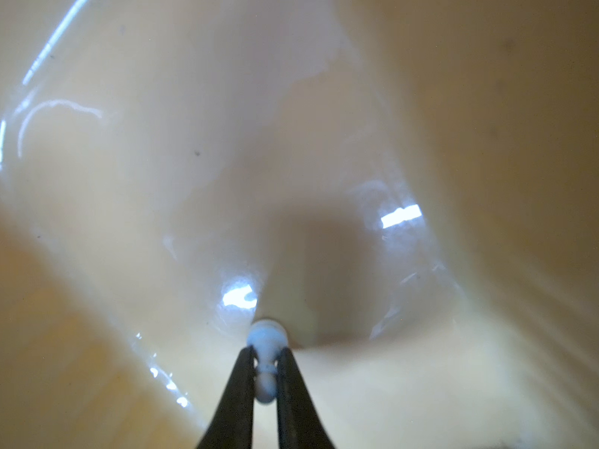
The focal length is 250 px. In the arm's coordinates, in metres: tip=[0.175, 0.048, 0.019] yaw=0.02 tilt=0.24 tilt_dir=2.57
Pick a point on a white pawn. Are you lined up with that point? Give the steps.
White pawn: at (267, 335)
Going straight down, the gripper lands at: (265, 362)
Error right in the image ~ 0.000 m
Error up in the image ~ 0.010 m
Image right, in the arm's axes = (cos(yaw), sin(yaw)) = (cos(0.02), sin(0.02)) = (1.000, 0.020)
Image up, in the arm's axes = (-sin(yaw), cos(yaw)) = (-0.020, 1.000)
Move = error right * image right + error up * image up = 0.000 * (1.000, 0.020) + 0.010 * (-0.020, 1.000) = (0.000, 0.010) m
Goal = tip + move = (0.175, 0.048) + (0.000, 0.010) = (0.175, 0.058) m
Length of the move = sqrt(0.000**2 + 0.010**2) = 0.010 m
Lined up (within 0.02 m)? 0.010 < 0.02, so yes
